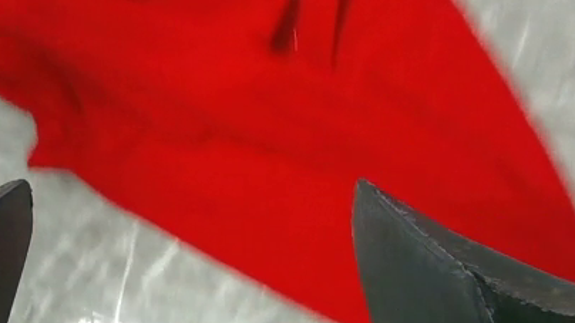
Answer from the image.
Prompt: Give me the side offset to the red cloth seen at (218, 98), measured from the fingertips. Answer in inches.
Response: 0.4 in right

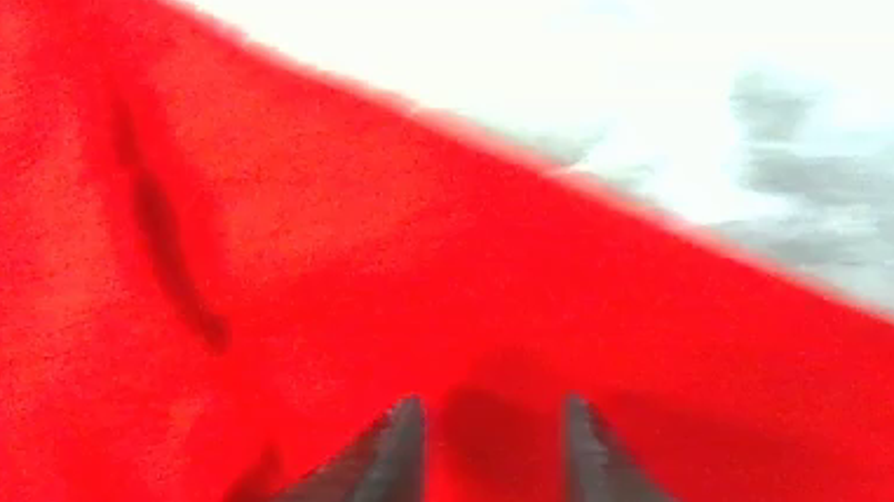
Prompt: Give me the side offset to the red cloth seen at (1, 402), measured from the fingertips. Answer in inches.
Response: 3.4 in left

